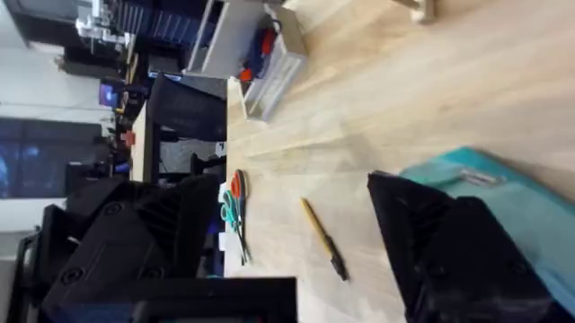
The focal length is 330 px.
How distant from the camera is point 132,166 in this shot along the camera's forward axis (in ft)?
8.42

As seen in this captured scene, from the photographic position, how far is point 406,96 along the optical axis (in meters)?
0.35

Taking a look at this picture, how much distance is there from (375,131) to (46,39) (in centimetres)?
609.6

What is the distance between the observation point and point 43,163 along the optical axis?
4.91 metres

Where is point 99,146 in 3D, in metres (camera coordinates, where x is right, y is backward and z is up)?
(-3.108, -5.325, 0.161)

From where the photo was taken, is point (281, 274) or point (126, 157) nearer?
point (281, 274)

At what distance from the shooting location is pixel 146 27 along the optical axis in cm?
411.8

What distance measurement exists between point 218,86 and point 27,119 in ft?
11.42

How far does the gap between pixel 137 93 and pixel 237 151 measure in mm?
5457

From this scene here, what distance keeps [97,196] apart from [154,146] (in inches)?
72.79

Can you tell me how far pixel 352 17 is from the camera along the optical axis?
1.424 feet

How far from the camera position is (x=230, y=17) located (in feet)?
1.78

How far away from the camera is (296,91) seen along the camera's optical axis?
55.8cm

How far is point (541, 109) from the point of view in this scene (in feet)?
0.80

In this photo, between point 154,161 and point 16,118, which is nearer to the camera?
point 154,161

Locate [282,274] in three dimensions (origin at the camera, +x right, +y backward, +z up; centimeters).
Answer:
(-1.5, -57.4, -20.7)

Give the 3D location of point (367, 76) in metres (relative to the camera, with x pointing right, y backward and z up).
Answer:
(0.094, -0.409, 0.100)

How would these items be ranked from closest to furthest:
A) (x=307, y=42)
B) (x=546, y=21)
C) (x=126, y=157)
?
(x=546, y=21) → (x=307, y=42) → (x=126, y=157)

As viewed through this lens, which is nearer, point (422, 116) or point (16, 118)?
point (422, 116)

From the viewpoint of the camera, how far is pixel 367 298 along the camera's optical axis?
1.293 feet

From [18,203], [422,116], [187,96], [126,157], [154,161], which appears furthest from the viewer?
[18,203]

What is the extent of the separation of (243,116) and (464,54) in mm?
546

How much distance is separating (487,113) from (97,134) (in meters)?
6.05
